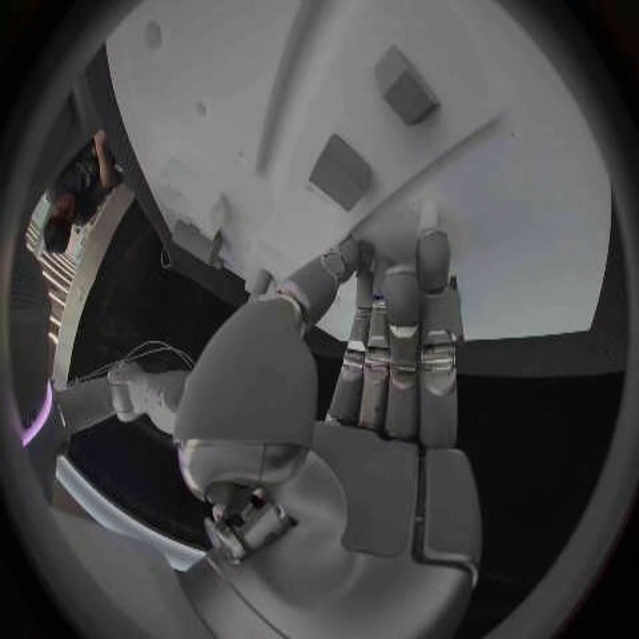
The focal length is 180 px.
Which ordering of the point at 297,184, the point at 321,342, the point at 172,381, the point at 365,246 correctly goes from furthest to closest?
the point at 321,342, the point at 172,381, the point at 365,246, the point at 297,184

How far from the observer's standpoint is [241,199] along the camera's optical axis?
125 millimetres

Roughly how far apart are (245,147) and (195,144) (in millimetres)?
52

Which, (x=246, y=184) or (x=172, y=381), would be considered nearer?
(x=246, y=184)

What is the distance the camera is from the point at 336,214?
98 mm

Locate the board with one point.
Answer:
(521, 226)

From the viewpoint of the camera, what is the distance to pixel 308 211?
0.106 metres

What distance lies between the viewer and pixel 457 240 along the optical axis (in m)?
0.080

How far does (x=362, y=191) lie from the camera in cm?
6.3

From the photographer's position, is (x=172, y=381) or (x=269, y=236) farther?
(x=172, y=381)

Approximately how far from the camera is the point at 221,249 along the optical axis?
8.75 inches

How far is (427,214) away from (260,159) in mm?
93

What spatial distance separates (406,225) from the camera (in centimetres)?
9.1

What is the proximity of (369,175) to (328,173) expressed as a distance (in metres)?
0.019

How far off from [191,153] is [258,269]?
11.6 centimetres

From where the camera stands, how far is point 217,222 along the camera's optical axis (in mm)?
146

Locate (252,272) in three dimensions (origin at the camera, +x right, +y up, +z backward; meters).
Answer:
(-0.083, 0.045, -0.203)

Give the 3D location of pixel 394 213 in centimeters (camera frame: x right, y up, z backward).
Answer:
(4.1, 4.7, -8.8)
